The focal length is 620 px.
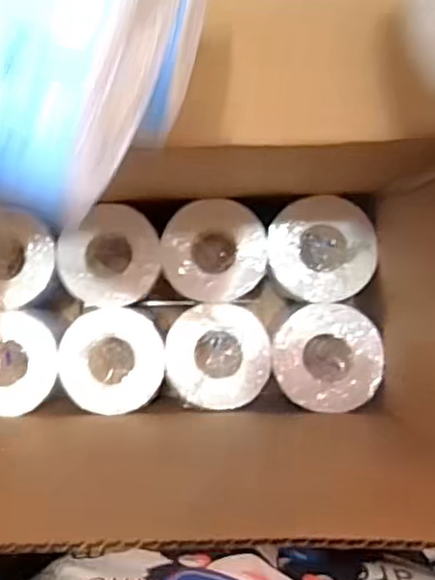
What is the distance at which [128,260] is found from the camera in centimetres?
58.8

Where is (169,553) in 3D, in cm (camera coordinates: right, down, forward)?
(-2.0, 10.6, 25.9)

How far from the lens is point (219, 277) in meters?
0.591

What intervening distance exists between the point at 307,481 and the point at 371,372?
0.116 m

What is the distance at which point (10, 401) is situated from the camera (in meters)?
0.586

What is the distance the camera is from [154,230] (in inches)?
23.08

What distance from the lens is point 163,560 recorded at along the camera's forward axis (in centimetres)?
25.4

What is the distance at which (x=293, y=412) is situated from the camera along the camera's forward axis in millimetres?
591

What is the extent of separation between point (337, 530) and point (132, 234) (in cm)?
32.5

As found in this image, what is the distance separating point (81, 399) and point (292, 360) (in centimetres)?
19.9

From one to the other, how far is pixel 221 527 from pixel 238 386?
0.436ft

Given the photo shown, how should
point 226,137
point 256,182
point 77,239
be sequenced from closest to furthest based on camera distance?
point 226,137 < point 256,182 < point 77,239

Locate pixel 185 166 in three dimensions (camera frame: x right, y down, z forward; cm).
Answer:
(-2.8, -10.7, 53.0)

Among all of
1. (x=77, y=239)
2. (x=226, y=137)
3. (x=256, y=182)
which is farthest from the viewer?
(x=77, y=239)

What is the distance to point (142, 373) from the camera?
58.5 centimetres

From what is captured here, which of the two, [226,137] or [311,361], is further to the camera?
[311,361]

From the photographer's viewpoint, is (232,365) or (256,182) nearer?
(256,182)

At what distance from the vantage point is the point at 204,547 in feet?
0.874

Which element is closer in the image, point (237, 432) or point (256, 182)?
point (256, 182)

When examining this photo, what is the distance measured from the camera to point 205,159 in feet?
1.720

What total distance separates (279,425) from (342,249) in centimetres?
17.4

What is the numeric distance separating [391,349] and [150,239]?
0.239 m

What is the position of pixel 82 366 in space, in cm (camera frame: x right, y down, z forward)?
(-12.7, 7.1, 58.0)
